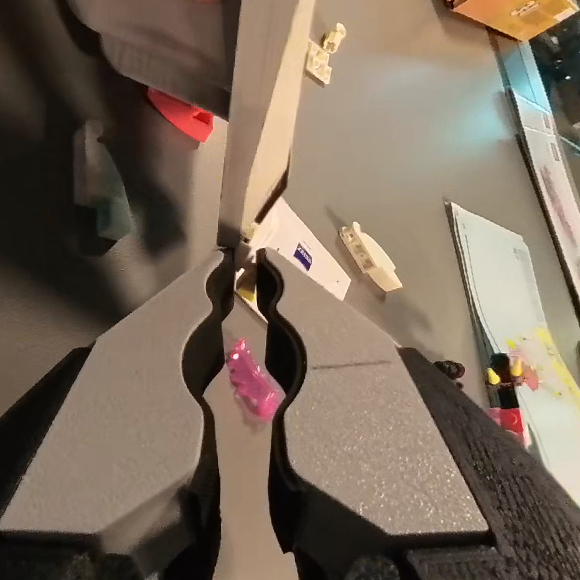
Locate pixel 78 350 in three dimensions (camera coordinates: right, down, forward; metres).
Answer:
(-0.041, 0.012, 0.092)

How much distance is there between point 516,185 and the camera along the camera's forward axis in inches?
17.56

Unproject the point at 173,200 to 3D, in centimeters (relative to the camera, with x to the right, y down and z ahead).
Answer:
(-3.8, -2.8, 15.6)

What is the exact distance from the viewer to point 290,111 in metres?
0.12

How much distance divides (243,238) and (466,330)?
19.4 cm

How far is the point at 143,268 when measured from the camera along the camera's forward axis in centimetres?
14.0

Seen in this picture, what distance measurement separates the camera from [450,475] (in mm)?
73

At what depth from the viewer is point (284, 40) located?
0.361 feet

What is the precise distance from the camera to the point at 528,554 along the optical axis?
0.211ft

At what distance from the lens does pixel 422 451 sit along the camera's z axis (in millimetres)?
77

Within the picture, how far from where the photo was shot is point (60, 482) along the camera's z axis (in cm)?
6.8

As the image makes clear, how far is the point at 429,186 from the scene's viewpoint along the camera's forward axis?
0.31 meters

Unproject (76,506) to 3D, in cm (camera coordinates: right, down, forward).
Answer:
(-2.9, 2.9, 6.5)
